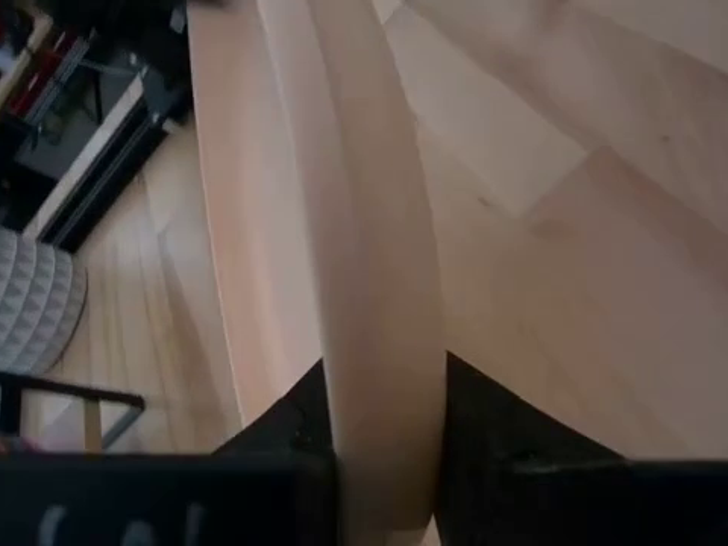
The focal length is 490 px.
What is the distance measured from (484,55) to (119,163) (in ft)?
1.296

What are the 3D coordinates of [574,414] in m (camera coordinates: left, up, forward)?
(-0.076, -0.052, 0.179)

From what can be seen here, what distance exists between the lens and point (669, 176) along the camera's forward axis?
0.624ft

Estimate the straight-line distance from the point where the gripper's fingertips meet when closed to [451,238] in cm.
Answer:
13.8

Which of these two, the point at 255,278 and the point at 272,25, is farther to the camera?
the point at 255,278

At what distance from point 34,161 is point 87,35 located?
2.738 m

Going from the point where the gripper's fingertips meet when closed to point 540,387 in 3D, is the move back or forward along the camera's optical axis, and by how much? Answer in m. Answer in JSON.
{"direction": "forward", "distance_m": 0.080}

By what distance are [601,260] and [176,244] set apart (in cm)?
32.0

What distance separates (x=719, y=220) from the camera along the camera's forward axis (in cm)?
17.5

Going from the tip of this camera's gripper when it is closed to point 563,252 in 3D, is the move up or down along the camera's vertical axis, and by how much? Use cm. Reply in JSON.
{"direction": "up", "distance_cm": 2.9}

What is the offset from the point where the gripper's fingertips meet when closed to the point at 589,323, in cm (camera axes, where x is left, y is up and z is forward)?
(-7.9, 0.1, 7.8)

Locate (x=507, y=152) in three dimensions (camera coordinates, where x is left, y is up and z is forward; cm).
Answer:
(-6.8, 5.8, 23.7)

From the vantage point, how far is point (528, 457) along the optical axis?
59mm

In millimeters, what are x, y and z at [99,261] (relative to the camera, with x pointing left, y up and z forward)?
(266, 11, 482)

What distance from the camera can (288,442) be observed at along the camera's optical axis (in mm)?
61

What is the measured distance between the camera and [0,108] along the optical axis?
212.1 cm

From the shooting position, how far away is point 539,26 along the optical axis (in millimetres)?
253

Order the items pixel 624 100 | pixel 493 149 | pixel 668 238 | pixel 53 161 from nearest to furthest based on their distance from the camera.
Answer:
pixel 668 238 → pixel 624 100 → pixel 493 149 → pixel 53 161

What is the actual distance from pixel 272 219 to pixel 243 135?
3.9cm

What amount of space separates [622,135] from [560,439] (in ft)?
0.600

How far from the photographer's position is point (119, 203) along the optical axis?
500 millimetres

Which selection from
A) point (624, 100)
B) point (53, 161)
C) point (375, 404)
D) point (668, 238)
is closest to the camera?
point (375, 404)

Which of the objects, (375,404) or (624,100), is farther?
(624,100)

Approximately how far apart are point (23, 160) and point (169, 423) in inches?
114.54

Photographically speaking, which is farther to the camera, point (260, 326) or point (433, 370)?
point (260, 326)

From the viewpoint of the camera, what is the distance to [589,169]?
21.0 centimetres

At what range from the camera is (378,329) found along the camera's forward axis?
0.067 metres
